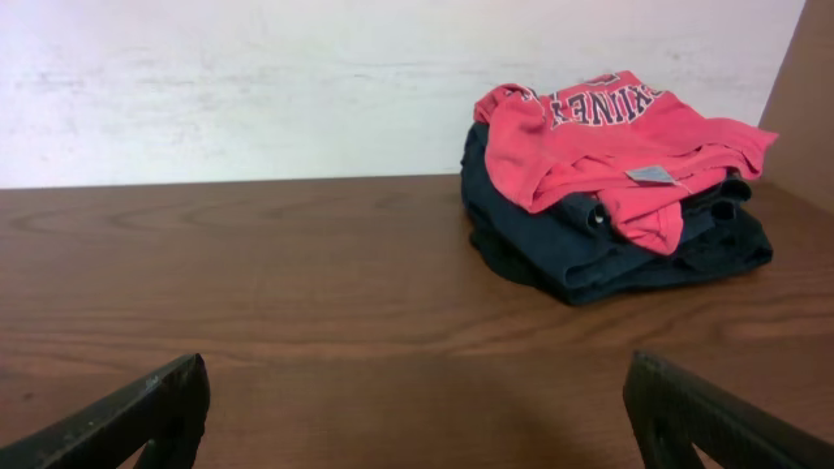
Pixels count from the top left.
<question>How big is the sideways gap from the hand to the fabric at [594, 132], and which way?
[A] left 7 in
[B] right 7 in</question>
<answer>B</answer>
<question>Looking down the gripper's axis, how far ahead of the tips is the fabric at [594, 132]?
[A] 24 in
[B] 14 in</question>
<answer>B</answer>
<question>How far must the fingertips go to be at the black garment at [557, 252]?
[A] 8 in
[B] 11 in</question>
<answer>B</answer>
